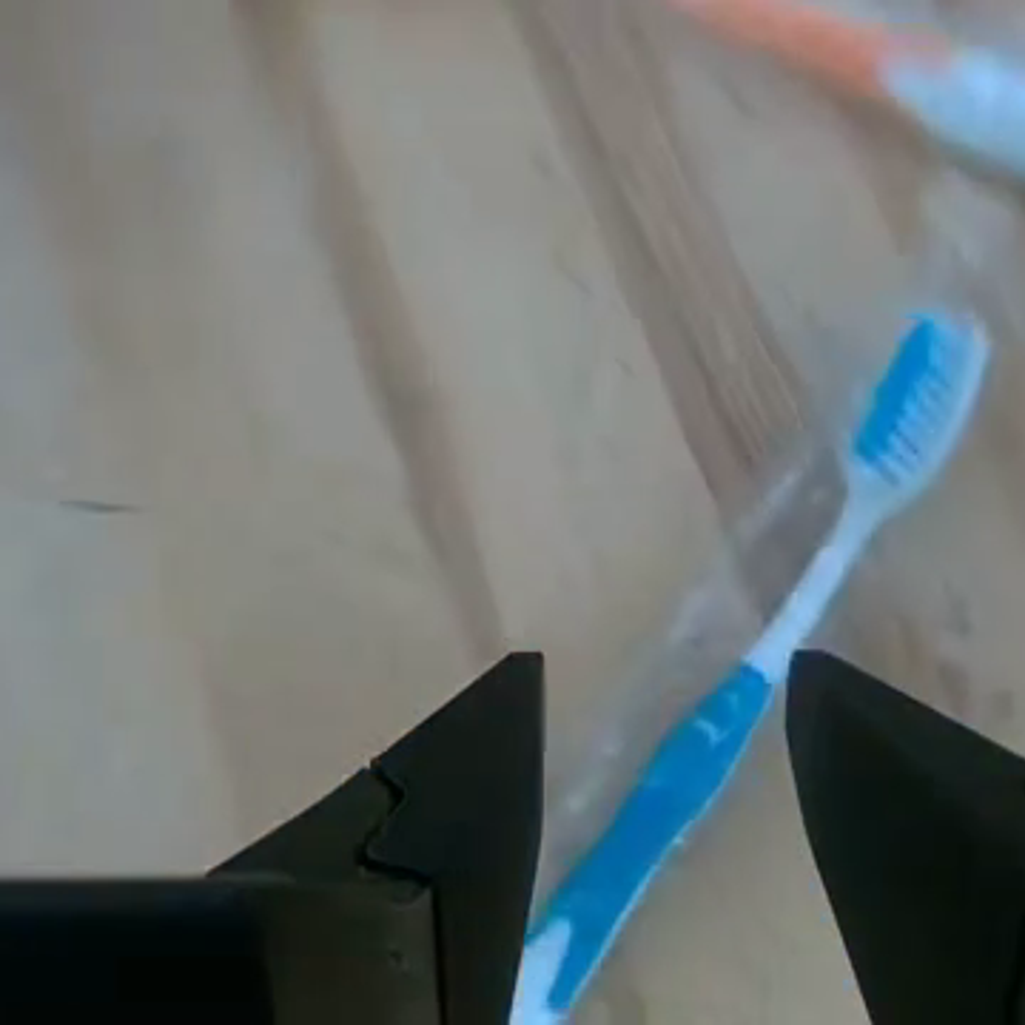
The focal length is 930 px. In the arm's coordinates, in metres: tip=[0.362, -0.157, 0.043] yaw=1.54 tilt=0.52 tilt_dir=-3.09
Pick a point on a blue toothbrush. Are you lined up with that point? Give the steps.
Blue toothbrush: at (755, 684)
Spot straight below the gripper: (652, 681)
Gap right in the image ≈ 0.017 m
Gap up in the image ≈ 0.000 m
Image right, in the arm's axes = (cos(yaw), sin(yaw)) = (cos(1.54), sin(1.54)) = (0.031, 1.000)
Image up, in the arm's axes = (-sin(yaw), cos(yaw)) = (-1.000, 0.031)
Move = gap right × image right + gap up × image up = 0.017 × (0.031, 1.000) + 0.000 × (-1.000, 0.031) = (0.001, 0.017) m
Goal = tip + move = (0.362, -0.157) + (0.001, 0.017) = (0.363, -0.140) m
Distance to move = √(0.001² + 0.017²) = 0.017 m
Lined up (within 0.02 m)? 0.017 < 0.02, so yes
